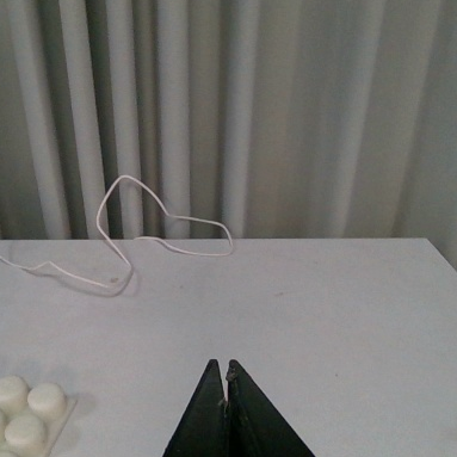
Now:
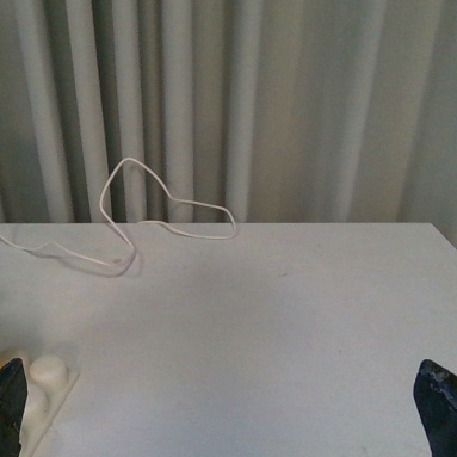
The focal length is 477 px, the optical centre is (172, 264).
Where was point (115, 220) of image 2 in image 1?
[111, 236]
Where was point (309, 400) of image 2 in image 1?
[305, 427]
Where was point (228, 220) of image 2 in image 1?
[224, 236]
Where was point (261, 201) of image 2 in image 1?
[258, 214]
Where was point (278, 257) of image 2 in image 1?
[275, 274]
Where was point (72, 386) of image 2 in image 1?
[69, 413]
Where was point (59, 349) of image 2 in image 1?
[56, 374]
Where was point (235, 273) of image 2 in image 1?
[232, 293]
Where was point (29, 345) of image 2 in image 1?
[26, 371]
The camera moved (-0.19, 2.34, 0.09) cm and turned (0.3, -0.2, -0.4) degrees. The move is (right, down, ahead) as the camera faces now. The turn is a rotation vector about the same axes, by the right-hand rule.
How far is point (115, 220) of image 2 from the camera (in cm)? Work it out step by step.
Match in image 1: (111, 236)
Lens distortion: small
Corrected for the turn = (111, 236) rotated by (-0.3, 0.2, 0.4) degrees = (113, 238)
Shift in y = 238 - 220 = 18 px
Pixels from centre = 238 - 264 = -26 px
Depth = (focal length * move down - pixels from centre * move ahead) / shift = (477 * 2.34 - (-26) * 0.09) / 18 = (1116.18 - (-2.34)) / 18 = 1118.52 / 18 = 62.1 cm
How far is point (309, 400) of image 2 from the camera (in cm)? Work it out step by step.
Match in image 1: (305, 427)
Lens distortion: small
Corrected for the turn = (305, 427) rotated by (-0.3, 0.2, 0.4) degrees = (306, 431)
Shift in y = 431 - 400 = 31 px
Pixels from centre = 431 - 264 = 167 px
Depth = (focal length * move down - pixels from centre * move ahead) / shift = (477 * 2.34 - 167 * 0.09) / 31 = (1116.18 - 15.03) / 31 = 1101.15 / 31 = 35.5 cm
